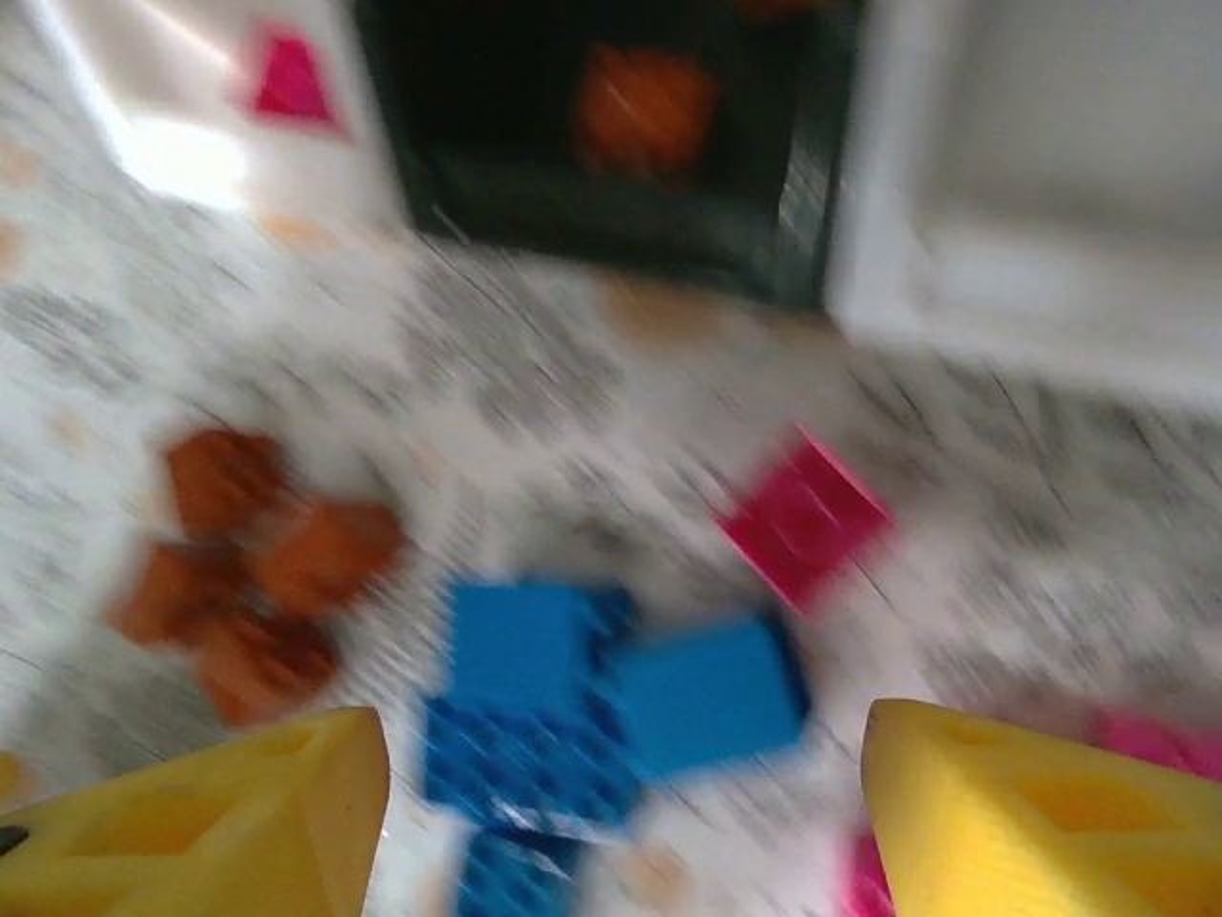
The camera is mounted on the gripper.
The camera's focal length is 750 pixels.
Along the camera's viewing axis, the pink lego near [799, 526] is 175 mm out.
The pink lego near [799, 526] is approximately 31 mm in width.
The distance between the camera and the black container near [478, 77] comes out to 203 mm.
